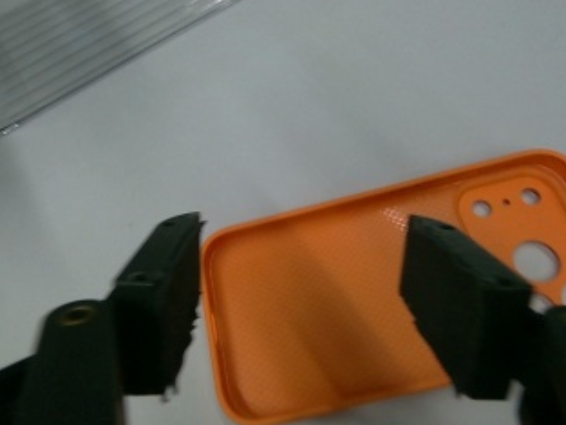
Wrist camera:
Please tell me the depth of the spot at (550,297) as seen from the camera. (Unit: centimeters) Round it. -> approximately 15 centimeters
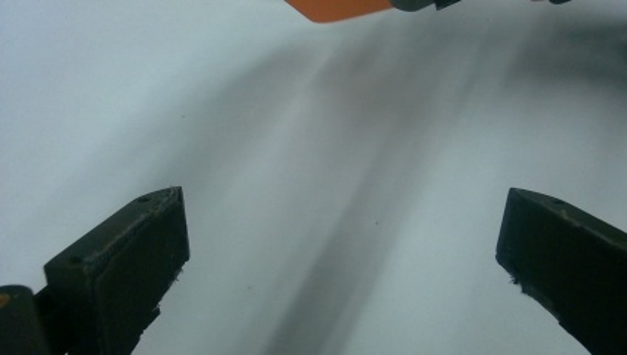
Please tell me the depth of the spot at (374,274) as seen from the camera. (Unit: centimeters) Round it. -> approximately 16 centimeters
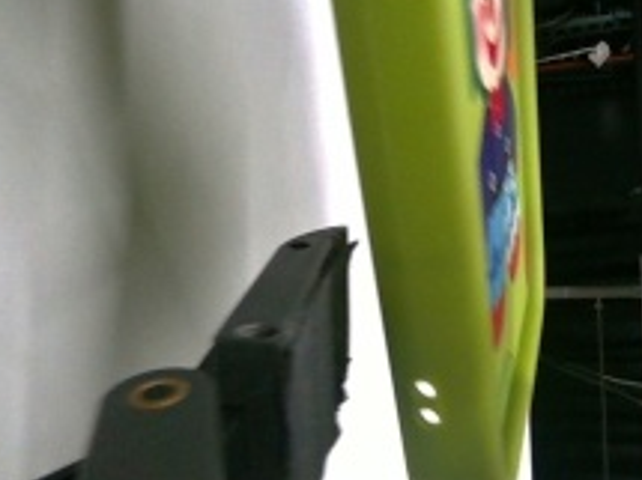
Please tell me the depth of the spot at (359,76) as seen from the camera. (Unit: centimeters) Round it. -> approximately 8 centimeters
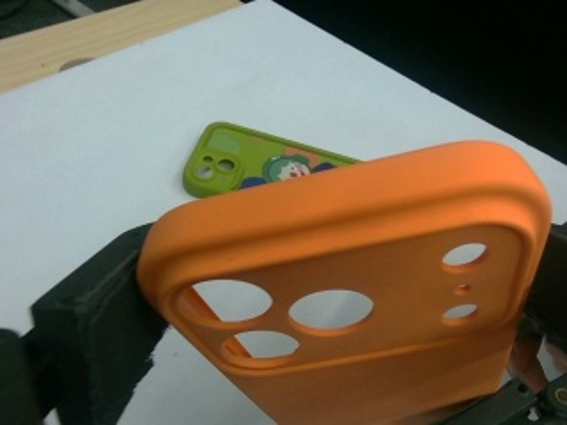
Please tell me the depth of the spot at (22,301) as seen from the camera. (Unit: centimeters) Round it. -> approximately 22 centimeters
